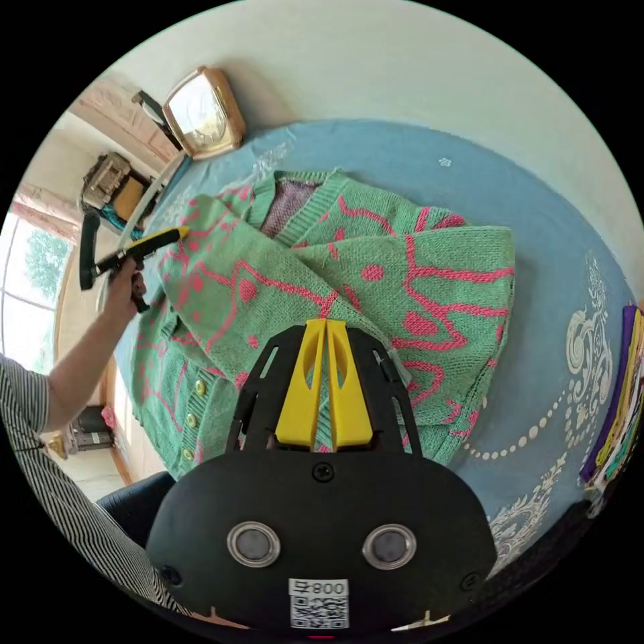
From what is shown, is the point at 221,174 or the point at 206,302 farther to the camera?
the point at 221,174

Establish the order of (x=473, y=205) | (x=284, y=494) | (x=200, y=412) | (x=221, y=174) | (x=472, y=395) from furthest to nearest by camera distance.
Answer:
(x=221, y=174) > (x=200, y=412) > (x=473, y=205) > (x=472, y=395) > (x=284, y=494)

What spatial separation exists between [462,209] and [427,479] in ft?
0.924

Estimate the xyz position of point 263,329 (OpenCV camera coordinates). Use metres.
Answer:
(-0.064, 0.003, 0.193)

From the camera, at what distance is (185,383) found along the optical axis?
0.809 ft

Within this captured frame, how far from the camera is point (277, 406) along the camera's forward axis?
0.068 m

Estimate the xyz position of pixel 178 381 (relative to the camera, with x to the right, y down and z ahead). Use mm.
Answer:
(-247, 92, 253)

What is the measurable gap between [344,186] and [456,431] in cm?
31.0

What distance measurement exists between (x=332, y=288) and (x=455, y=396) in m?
0.156

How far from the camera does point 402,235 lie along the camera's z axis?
0.171m

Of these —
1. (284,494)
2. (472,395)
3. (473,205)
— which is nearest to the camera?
(284,494)

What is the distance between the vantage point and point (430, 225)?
6.18 inches

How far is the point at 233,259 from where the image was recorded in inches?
8.50

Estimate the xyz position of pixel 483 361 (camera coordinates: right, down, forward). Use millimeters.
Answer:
(144, 31, 132)

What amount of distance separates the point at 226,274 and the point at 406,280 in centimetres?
21.0

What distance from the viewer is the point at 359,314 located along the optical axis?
0.165m

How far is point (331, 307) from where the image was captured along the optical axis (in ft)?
0.580

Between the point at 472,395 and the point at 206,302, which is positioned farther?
the point at 206,302

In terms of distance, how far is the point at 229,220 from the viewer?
24.9 cm

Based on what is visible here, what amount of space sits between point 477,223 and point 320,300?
22.4 cm

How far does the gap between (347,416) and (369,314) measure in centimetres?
12.4

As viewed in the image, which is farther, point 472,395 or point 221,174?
point 221,174

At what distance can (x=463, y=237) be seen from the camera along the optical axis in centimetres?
13.8
